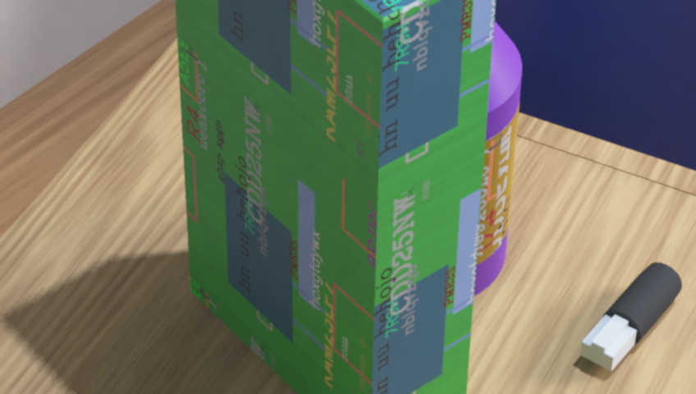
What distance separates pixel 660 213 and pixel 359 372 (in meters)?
0.156

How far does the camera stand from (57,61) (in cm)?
131.2

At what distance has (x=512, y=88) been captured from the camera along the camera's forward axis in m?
0.685

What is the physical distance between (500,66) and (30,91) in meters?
0.664

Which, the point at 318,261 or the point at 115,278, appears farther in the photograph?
the point at 115,278

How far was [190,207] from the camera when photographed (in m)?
0.704

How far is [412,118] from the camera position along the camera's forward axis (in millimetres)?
592

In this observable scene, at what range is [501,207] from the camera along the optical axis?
717mm

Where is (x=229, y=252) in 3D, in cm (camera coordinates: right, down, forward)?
(-3.7, 1.7, 69.5)

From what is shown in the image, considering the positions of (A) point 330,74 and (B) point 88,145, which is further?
(B) point 88,145

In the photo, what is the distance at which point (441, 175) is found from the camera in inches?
24.27

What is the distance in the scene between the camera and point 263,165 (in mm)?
649

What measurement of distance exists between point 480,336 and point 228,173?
108 millimetres

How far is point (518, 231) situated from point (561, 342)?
0.053m

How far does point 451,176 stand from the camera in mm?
620

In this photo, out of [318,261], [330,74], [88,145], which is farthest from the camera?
[88,145]

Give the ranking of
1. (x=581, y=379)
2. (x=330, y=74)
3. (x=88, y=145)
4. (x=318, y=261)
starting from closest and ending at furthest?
(x=330, y=74) → (x=318, y=261) → (x=581, y=379) → (x=88, y=145)

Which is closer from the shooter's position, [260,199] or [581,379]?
[260,199]

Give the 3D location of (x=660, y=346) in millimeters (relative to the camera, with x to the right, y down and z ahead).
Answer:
(102, 49, 719)

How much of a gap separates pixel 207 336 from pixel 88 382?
42 mm

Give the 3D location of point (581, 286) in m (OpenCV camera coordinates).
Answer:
(0.078, 0.030, 0.738)

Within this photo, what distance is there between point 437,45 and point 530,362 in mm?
166

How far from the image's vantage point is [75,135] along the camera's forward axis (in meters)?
1.274
